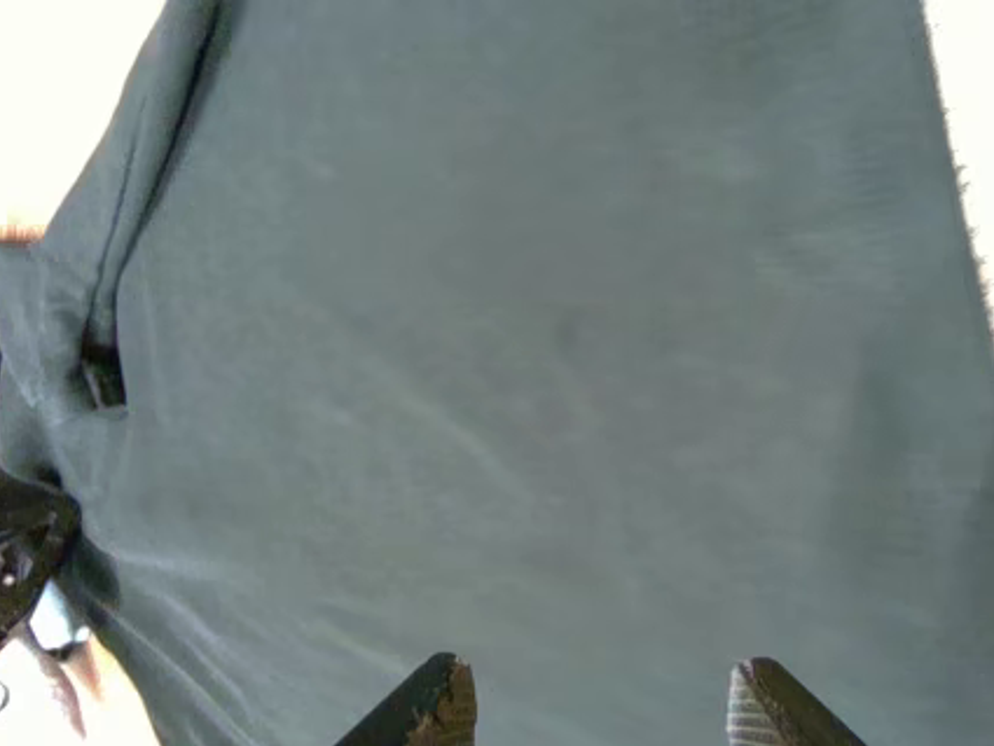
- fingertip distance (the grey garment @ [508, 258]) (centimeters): 14.0
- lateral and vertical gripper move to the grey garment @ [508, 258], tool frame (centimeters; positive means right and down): (-2.6, -2.4)
